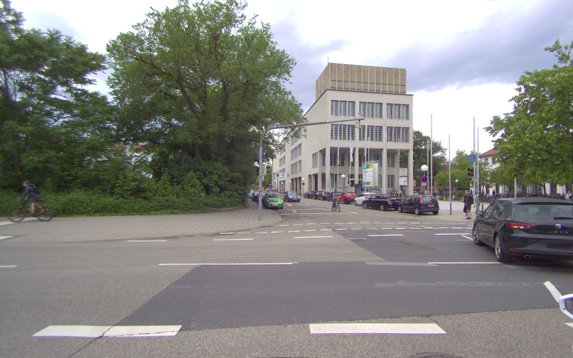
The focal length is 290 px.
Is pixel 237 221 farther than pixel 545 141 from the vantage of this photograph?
No

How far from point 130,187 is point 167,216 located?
371 centimetres

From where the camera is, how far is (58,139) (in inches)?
677

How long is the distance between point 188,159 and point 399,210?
17406 millimetres

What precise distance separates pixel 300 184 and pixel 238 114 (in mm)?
52378

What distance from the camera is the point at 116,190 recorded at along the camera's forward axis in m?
17.2

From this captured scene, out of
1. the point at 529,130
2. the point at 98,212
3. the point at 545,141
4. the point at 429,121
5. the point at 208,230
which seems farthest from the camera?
the point at 429,121

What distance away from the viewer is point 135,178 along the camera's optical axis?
708 inches

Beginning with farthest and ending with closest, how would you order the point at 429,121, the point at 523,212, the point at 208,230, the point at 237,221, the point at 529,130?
the point at 429,121 > the point at 529,130 > the point at 237,221 > the point at 208,230 > the point at 523,212

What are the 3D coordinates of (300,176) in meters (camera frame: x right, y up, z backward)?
(3.08, 1.13, -73.93)

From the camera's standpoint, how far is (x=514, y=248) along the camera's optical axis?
19.7 feet

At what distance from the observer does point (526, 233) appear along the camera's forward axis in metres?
5.85

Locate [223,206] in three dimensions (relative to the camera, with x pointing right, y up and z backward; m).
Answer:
(-5.00, -1.90, -22.69)

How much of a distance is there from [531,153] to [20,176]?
101ft

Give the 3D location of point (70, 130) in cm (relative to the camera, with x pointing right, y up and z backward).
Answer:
(-1276, 283, -1720)

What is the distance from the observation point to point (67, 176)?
16907 millimetres

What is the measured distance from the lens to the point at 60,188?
1717cm

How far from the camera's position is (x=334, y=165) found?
193ft

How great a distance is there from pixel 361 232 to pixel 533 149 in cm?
2004

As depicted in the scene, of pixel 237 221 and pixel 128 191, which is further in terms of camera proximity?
pixel 128 191

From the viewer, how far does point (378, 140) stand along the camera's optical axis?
54.8 m

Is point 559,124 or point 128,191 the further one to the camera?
point 559,124

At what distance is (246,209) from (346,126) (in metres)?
35.9
